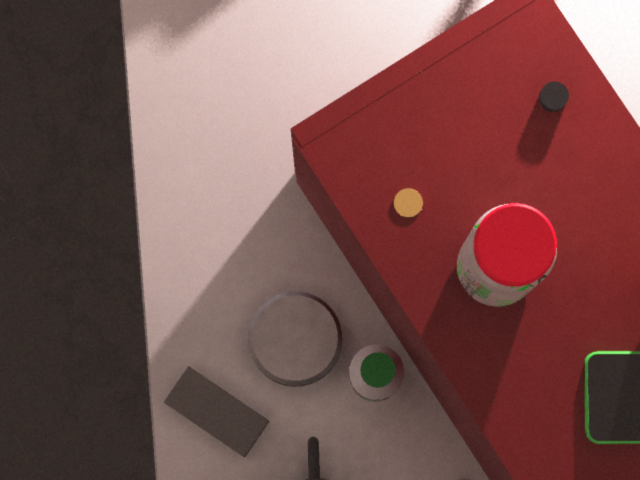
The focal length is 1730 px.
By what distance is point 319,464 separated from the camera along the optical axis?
1.51m

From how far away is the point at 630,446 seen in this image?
136.6cm

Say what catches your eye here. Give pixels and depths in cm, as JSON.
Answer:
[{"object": "can", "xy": [295, 339], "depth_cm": 155.2}, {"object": "cap", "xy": [553, 96], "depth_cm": 139.1}]

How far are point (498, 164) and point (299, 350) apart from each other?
27.6cm

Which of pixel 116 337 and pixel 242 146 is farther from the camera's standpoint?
pixel 116 337

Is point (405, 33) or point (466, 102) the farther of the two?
point (405, 33)

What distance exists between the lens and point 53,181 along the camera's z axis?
7.540 feet

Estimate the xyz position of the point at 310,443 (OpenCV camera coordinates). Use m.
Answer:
(-0.008, 0.179, 1.514)

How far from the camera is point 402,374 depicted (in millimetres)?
1510

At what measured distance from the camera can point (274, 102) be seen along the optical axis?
1.62m

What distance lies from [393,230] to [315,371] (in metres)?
0.21

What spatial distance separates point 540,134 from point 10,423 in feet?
3.56

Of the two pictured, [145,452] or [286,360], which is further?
[145,452]

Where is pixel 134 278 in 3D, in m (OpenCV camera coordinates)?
(-0.245, 0.051, 2.281)

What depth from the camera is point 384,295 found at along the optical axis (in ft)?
4.78

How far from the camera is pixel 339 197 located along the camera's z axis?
4.570ft

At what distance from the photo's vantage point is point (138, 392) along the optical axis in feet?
7.42

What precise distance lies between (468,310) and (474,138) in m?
0.14
